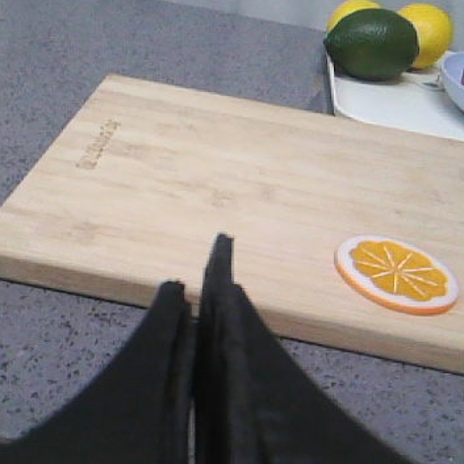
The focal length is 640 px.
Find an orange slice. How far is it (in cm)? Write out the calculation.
Location: (392, 271)
Endpoints: (339, 245), (454, 303)
Size in pixels = sqrt((454 - 339)**2 + (303 - 245)**2) = 129 px
Physical size ~ 5.8 cm
Depth = focal length * physical size / size in pixels = 640 * 5.8 / 129 = 28.8 cm
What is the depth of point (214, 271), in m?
0.13
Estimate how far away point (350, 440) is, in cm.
7.1
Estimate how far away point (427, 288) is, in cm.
30.1
